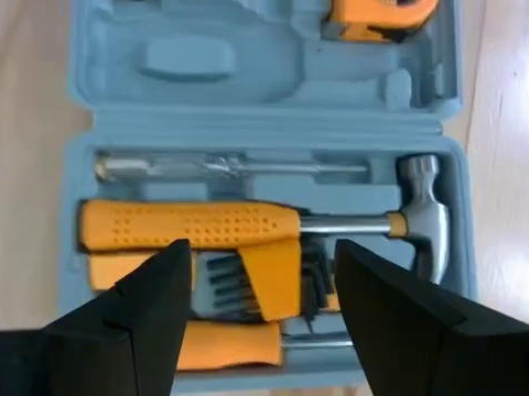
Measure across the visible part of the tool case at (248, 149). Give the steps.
Real size ≈ 19.5 cm
Endpoints: (65, 157), (455, 142)
Size in the image = √((455 − 65)² + (157 − 142)²) = 390 px
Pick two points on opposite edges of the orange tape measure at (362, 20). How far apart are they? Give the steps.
Real size ≈ 5.2 cm
Endpoints: (327, 20), (425, 20)
Size in the image = 425 − 327 = 98 px
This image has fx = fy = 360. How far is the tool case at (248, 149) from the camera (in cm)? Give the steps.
Depth = focal length × real size / size in the image = 360 × 19.5 / 390 = 18.0 cm
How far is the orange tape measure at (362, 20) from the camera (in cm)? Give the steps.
Depth = focal length × real size / size in the image = 360 × 5.2 / 98 = 19.1 cm
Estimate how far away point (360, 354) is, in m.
0.089
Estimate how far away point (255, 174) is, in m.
0.179
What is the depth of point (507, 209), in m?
0.214
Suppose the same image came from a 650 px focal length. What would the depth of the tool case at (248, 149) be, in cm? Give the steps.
Depth = focal length × real size / size in the image = 650 × 19.5 / 390 = 32.5 cm
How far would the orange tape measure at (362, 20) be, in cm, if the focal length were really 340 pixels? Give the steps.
Depth = focal length × real size / size in the image = 340 × 5.2 / 98 = 18.0 cm
